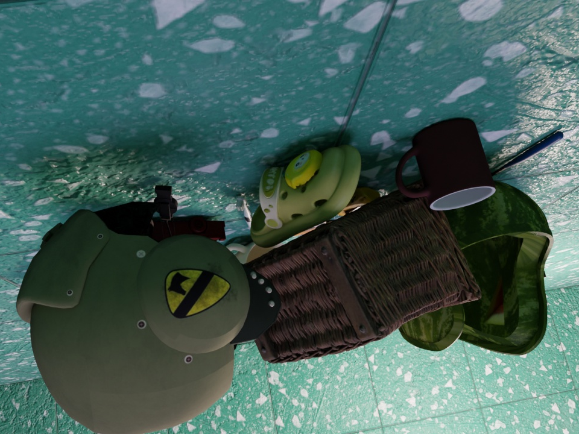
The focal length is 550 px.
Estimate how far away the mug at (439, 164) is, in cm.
63.1
